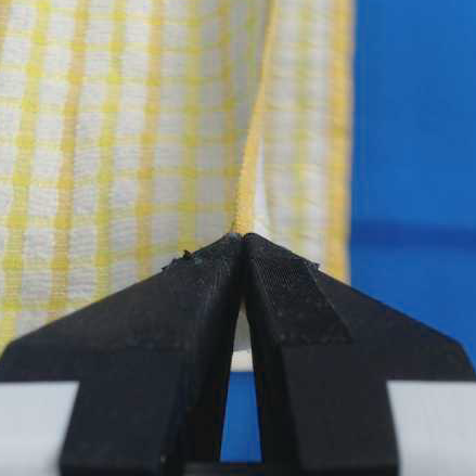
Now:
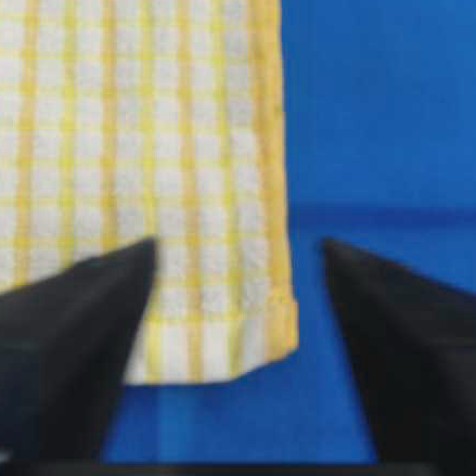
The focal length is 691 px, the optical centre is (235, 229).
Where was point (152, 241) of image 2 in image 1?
moved
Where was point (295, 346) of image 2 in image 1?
hidden
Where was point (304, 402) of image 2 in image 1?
hidden
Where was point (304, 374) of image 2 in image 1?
hidden
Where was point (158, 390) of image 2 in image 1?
hidden
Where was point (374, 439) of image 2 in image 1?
on the gripper
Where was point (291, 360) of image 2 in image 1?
hidden
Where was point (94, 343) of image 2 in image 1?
on the gripper
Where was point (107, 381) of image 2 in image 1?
on the gripper
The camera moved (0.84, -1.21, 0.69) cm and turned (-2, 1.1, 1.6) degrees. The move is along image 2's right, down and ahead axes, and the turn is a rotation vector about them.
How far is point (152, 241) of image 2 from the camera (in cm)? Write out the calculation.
In image 1: it moved, so can't triangulate
Estimated depth ≈ 16.0 cm
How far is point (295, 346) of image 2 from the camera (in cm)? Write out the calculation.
In image 1: hidden, so can't triangulate
Estimated depth ≈ 22.2 cm
